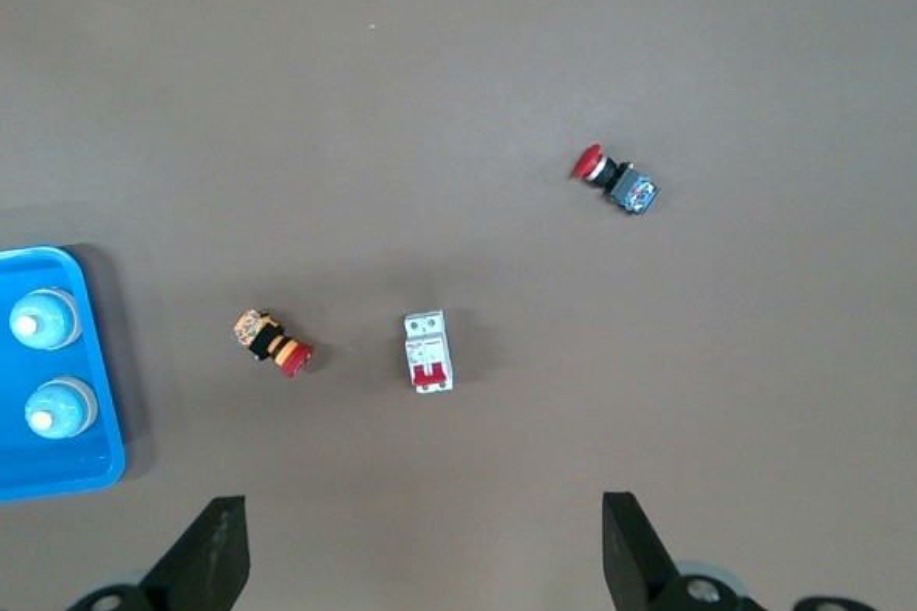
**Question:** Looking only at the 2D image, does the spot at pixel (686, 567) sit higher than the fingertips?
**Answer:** no

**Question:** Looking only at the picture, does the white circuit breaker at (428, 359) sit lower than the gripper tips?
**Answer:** no

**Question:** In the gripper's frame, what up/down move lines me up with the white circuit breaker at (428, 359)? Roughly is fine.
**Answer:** 6 cm down

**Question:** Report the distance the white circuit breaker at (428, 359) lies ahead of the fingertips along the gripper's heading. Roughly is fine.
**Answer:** 41 cm

